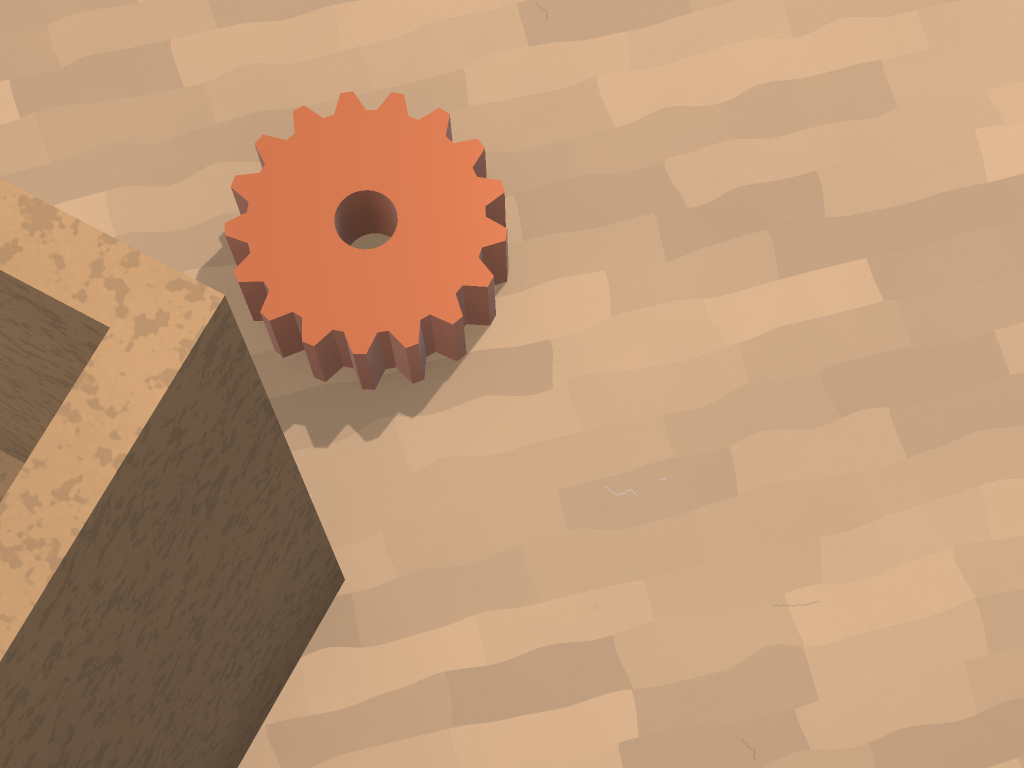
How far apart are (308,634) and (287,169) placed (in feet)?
0.306

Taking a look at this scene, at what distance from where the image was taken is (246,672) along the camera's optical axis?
1.228 ft

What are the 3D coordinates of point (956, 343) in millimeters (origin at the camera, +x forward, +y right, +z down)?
(433, 92, -8)

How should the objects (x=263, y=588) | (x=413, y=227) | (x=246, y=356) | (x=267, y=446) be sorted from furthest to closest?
(x=413, y=227) → (x=263, y=588) → (x=267, y=446) → (x=246, y=356)

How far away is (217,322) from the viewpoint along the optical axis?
26.0cm

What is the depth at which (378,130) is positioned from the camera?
1.387ft

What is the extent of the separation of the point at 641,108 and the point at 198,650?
17.4cm

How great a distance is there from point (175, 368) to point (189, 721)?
113 millimetres

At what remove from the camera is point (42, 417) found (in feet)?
1.161

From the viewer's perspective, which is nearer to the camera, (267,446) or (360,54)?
(267,446)

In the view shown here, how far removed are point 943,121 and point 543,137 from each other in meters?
0.086

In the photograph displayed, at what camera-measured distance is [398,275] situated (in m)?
0.413

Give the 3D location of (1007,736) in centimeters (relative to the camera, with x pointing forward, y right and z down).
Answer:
(40.9, 9.7, 6.9)

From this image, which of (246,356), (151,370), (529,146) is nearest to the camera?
(151,370)

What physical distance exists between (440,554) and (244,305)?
0.068m

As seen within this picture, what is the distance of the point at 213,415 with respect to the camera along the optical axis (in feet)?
0.910

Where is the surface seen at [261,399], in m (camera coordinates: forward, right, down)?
(0.296, -0.036, 0.002)

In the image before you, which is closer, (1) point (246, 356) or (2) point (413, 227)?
(1) point (246, 356)

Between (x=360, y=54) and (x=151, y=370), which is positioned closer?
(x=151, y=370)

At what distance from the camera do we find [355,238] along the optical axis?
0.440 metres

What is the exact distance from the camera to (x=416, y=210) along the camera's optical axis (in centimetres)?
41.8

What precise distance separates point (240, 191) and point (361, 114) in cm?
2.9

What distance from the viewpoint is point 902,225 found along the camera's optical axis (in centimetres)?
44.1
